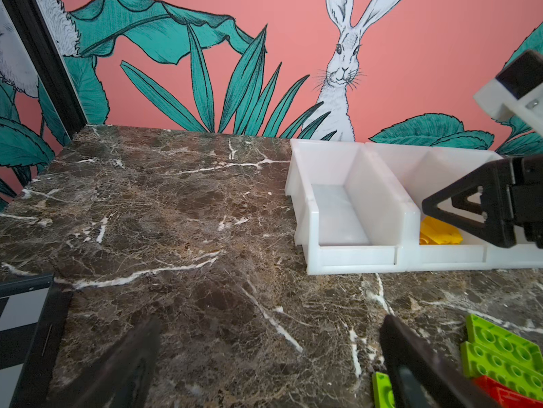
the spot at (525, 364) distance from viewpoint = 23.7 cm
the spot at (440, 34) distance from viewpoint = 43.3 cm
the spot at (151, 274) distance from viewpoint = 25.8 cm
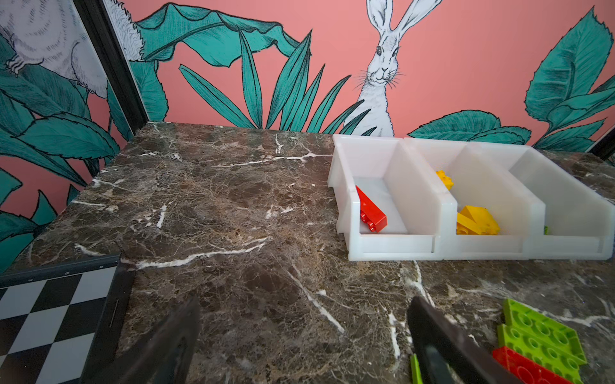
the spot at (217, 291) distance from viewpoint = 24.1 cm
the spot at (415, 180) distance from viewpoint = 30.7 cm
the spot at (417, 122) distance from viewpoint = 54.6 cm
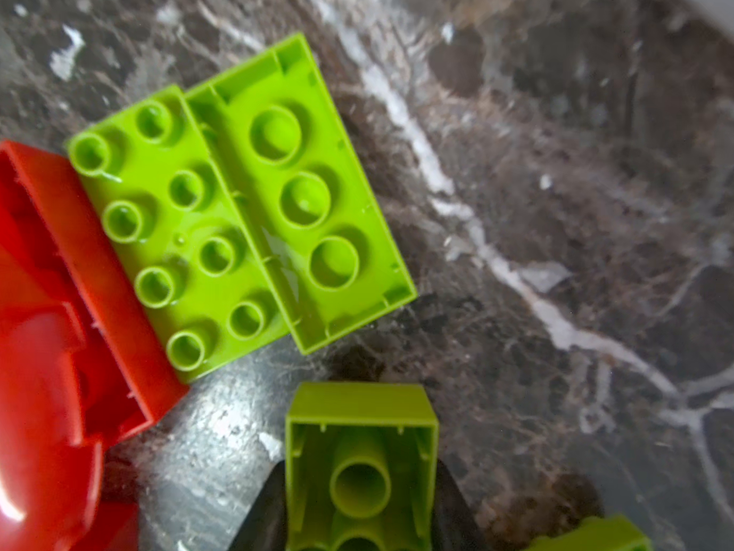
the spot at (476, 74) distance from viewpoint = 9.8 cm
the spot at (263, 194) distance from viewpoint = 8.8 cm
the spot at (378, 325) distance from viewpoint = 10.2 cm
